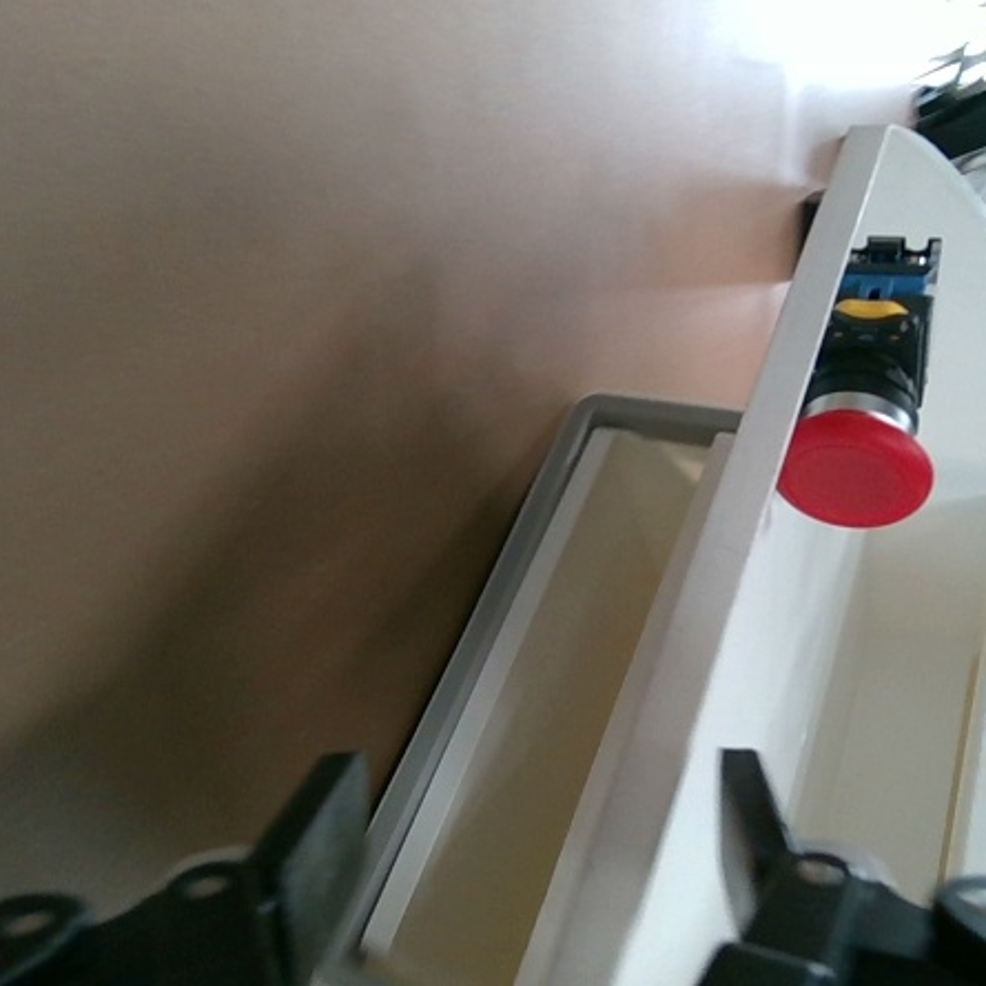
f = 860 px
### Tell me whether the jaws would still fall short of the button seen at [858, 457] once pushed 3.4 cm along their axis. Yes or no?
Yes

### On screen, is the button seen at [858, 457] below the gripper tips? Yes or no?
No

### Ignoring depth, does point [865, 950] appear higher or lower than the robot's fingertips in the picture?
Lower

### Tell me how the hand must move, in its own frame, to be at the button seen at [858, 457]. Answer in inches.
2.9 in to the right, 2.3 in up, 2.1 in forward

